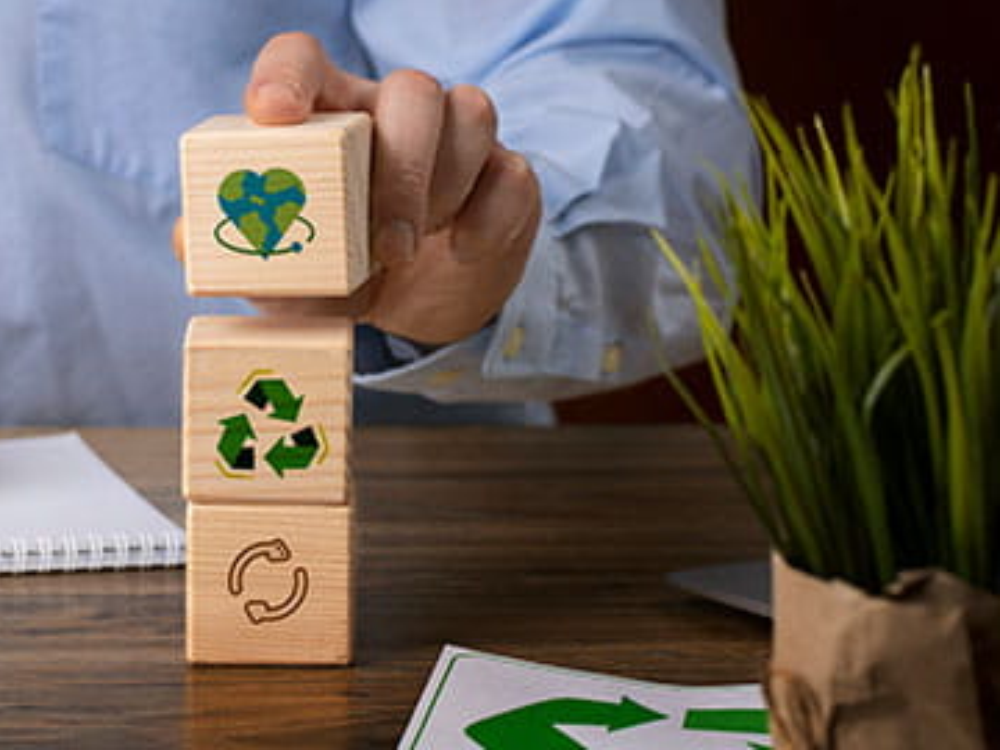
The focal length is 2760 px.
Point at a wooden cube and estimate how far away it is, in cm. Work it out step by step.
Position in the image: (276, 206)
Endpoints: (184, 223), (368, 190)
Apparent span = √((368 − 184)² + (223 − 190)²) = 187 px
Physical span ≈ 5.3 cm
Distance from the camera = focal length × physical span / apparent span = 2760 × 5.3 / 187 = 78.2 cm
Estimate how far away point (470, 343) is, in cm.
97.9
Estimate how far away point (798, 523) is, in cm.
65.0
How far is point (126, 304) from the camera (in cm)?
119.0
